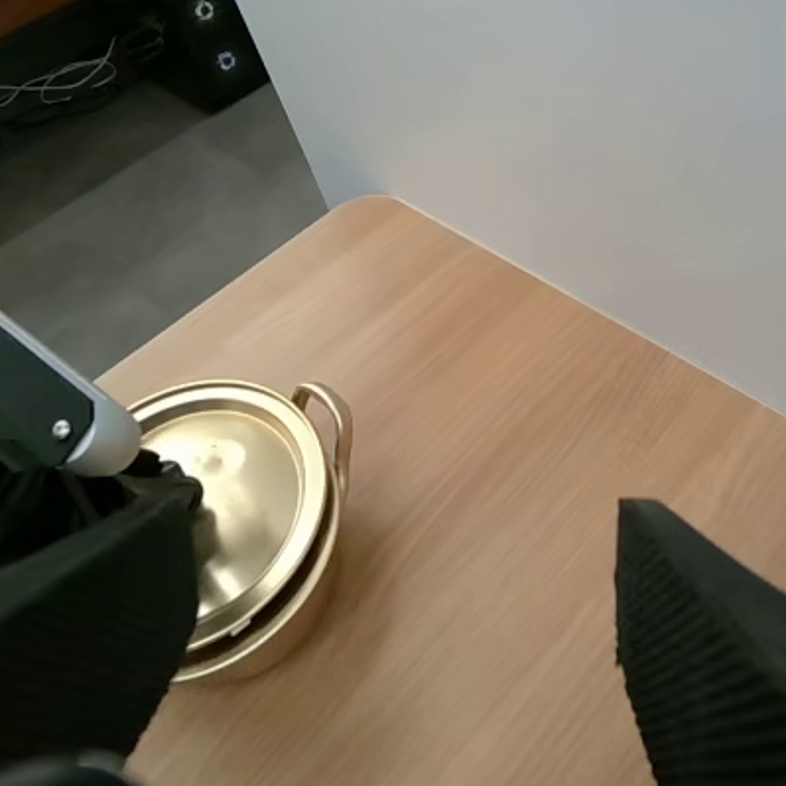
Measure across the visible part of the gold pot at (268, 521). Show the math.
Actual size ≈ 16.7 cm
Edge pixels: (236, 382), (280, 656)
Size in pixels = √((280 − 236)² + (656 − 382)²) = 278 px
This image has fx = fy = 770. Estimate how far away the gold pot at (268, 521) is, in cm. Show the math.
Distance from the camera = focal length × actual size ÷ size in pixels = 770 × 16.7 ÷ 278 = 46.3 cm
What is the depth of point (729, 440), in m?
0.502
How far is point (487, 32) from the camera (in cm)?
47.5
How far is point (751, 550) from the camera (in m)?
0.451
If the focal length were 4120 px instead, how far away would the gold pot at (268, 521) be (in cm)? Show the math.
Distance from the camera = focal length × actual size ÷ size in pixels = 4120 × 16.7 ÷ 278 = 247.5 cm
